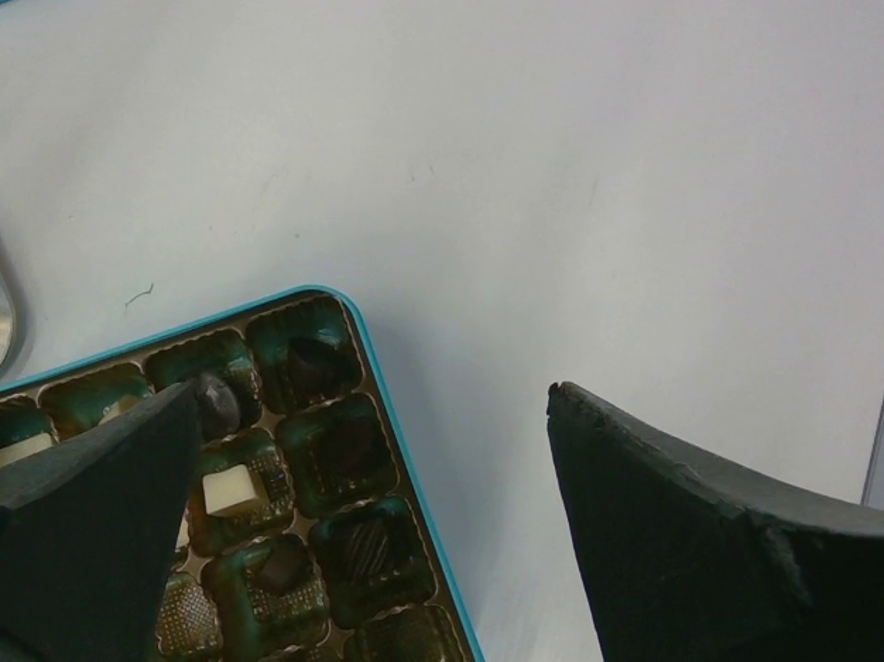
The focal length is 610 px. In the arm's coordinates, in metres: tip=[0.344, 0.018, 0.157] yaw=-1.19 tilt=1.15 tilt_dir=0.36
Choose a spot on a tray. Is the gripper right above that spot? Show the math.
Tray: at (396, 618)
Going straight down, the gripper lands at: (364, 433)
Gap right in the image ≈ 0.014 m
Gap up in the image ≈ -0.075 m
Image right, in the arm's axes = (cos(yaw), sin(yaw)) = (cos(-1.19), sin(-1.19)) = (0.372, -0.928)
Image up, in the arm's axes = (-sin(yaw), cos(yaw)) = (0.928, 0.372)
Move = gap right × image right + gap up × image up = 0.014 × (0.372, -0.928) + (-0.075) × (0.928, 0.372) = (-0.064, -0.041) m
New position = tip + move = (0.344, 0.018) + (-0.064, -0.041) = (0.280, -0.023) m
Length of the move = √((-0.064)² + (-0.041)²) = 0.076 m
Lined up (within 0.02 m)? 0.076 ≥ 0.02, so no
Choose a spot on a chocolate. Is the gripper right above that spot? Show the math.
Chocolate: at (349, 449)
Going straight down, the gripper lands at: (364, 433)
Gap right in the image ≈ -0.006 m
Gap up in the image ≈ -0.006 m
Image right, in the arm's axes = (cos(yaw), sin(yaw)) = (cos(-1.19), sin(-1.19)) = (0.372, -0.928)
Image up, in the arm's axes = (-sin(yaw), cos(yaw)) = (0.928, 0.372)
Move = gap right × image right + gap up × image up = -0.006 × (0.372, -0.928) + (-0.006) × (0.928, 0.372) = (-0.008, 0.003) m
New position = tip + move = (0.344, 0.018) + (-0.008, 0.003) = (0.336, 0.021) m
Length of the move = √((-0.008)² + 0.003²) = 0.009 m
Lined up (within 0.02 m)? 0.009 < 0.02, so yes
